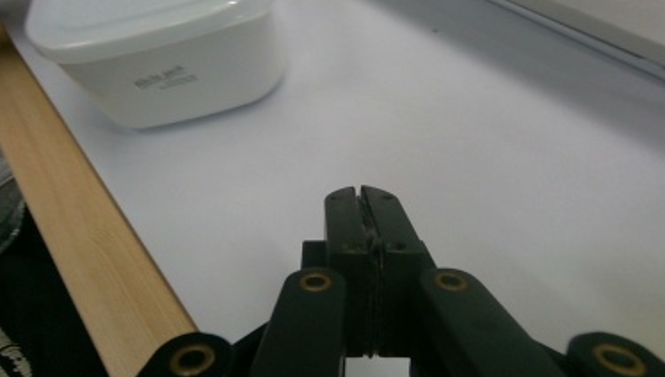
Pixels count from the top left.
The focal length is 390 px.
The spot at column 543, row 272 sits 15.6 cm from the camera.
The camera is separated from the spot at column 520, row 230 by 16.6 cm.
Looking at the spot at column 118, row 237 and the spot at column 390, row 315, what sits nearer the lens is the spot at column 390, row 315.
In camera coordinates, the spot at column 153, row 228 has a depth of 18.6 cm.
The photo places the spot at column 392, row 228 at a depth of 8.7 cm.
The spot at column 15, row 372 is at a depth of 22.2 cm.
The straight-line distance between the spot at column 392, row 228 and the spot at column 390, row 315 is 1.9 cm.
